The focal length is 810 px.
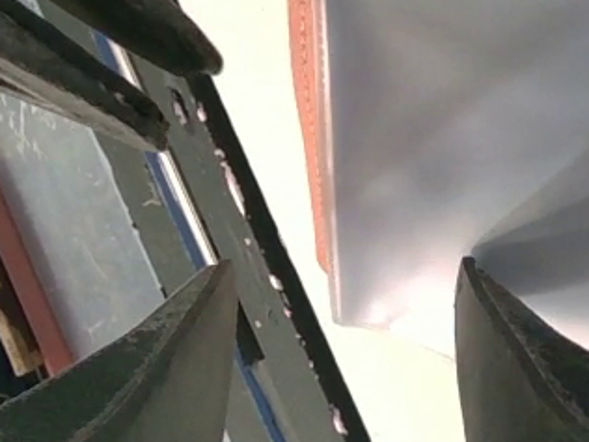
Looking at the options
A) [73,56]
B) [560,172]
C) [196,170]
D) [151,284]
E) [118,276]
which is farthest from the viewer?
[118,276]

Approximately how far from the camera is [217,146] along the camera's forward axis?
0.279 meters

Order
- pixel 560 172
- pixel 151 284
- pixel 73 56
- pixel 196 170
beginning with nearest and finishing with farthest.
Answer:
1. pixel 73 56
2. pixel 560 172
3. pixel 196 170
4. pixel 151 284

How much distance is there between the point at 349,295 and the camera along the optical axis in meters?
0.160

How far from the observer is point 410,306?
6.17 inches

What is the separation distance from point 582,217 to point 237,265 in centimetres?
19.0

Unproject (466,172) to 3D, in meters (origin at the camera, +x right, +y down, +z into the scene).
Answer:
(0.028, -0.008, 0.129)

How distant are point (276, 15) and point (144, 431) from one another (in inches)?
5.95

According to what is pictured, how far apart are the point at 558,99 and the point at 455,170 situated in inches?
0.85

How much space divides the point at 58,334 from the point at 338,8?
0.585 meters

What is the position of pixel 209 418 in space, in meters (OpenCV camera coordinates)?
(-0.012, 0.030, 0.123)

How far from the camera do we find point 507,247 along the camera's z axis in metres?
0.135

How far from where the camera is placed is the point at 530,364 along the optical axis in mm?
96

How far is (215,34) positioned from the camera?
24.9 centimetres

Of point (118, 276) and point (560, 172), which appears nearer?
point (560, 172)

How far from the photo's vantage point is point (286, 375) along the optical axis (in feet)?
0.989

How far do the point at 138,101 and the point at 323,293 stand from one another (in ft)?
0.525

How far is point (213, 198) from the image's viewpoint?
11.73 inches

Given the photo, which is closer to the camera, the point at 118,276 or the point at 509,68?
the point at 509,68

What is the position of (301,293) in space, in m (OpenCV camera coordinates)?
(0.003, 0.024, 0.270)

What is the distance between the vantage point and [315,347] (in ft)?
0.905

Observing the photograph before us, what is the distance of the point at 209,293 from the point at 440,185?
0.042 m
